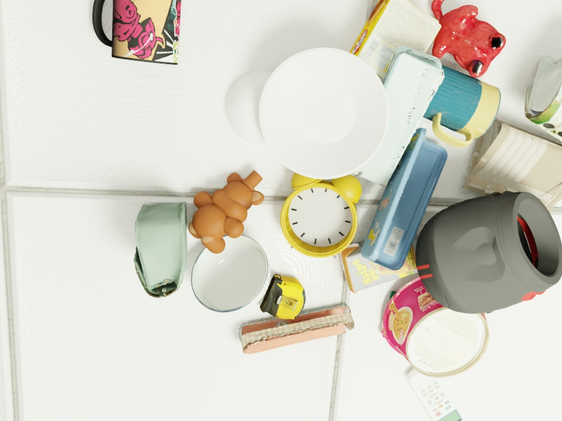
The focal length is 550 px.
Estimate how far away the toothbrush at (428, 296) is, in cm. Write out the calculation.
Edge pixels: (401, 289), (487, 312)
Actual size across the view ≈ 15.3 cm
Apparent size = √((487 − 401)² + (312 − 289)²) = 89 px
Distance = focal length × actual size / apparent size = 550 × 15.3 / 89 = 94.6 cm
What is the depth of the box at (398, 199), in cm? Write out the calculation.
Edge pixels: (425, 129), (372, 262)
Actual size across the view ≈ 21.2 cm
Apparent size = √((425 − 372)² + (262 − 129)²) = 143 px
Distance = focal length × actual size / apparent size = 550 × 21.2 / 143 = 81.5 cm
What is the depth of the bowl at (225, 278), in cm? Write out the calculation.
Edge pixels: (191, 273), (269, 273)
Actual size across the view ≈ 11.5 cm
Apparent size = 269 − 191 = 78 px
Distance = focal length × actual size / apparent size = 550 × 11.5 / 78 = 81.1 cm
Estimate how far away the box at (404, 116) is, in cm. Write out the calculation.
Edge pixels: (425, 53), (363, 178)
Actual size across the view ≈ 19.8 cm
Apparent size = √((425 − 363)² + (178 − 53)²) = 140 px
Distance = focal length × actual size / apparent size = 550 × 19.8 / 140 = 77.8 cm
